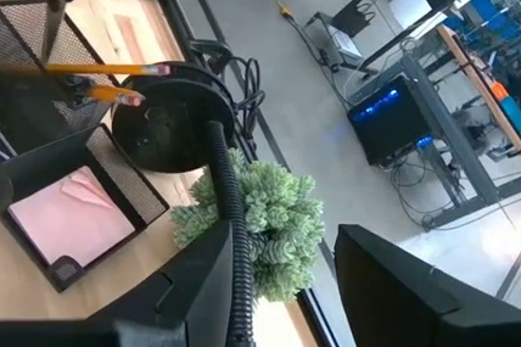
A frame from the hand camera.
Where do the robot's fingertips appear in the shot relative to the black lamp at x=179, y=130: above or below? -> Below
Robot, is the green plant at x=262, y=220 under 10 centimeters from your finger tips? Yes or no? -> No
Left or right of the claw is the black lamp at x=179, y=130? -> Left
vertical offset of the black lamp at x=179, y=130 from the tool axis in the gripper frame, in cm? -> 4.8 centimeters down
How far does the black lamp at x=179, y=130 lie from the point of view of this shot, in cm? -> 38.5 centimeters
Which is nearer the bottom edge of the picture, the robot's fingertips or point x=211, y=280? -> Point x=211, y=280
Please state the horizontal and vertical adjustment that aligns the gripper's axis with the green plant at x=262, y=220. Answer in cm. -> 0.2 centimeters left, 9.8 centimeters down
